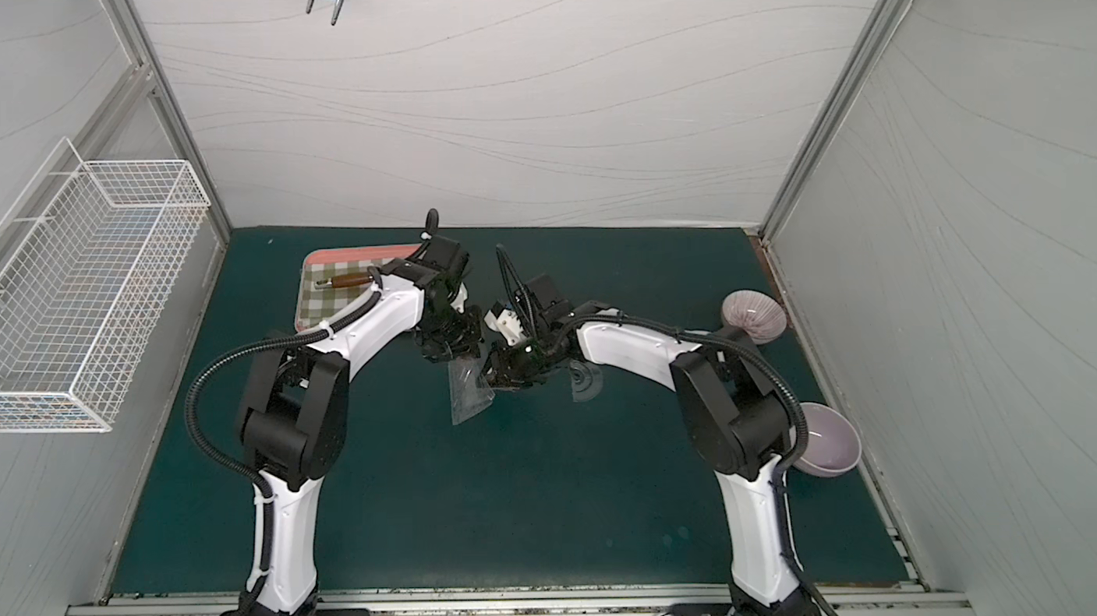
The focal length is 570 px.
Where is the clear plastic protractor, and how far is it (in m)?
(586, 380), 1.012 m
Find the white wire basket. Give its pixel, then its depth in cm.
(46, 322), 69.3 cm
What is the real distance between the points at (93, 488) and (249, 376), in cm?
48.3
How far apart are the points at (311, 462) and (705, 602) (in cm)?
59.1
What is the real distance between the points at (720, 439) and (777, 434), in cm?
6.9
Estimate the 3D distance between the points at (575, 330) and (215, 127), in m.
0.77
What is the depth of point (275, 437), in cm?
54.2
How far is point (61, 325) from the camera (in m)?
0.69
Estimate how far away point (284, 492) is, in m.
0.56
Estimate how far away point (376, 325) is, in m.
0.62
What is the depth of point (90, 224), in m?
0.79
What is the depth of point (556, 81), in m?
1.00
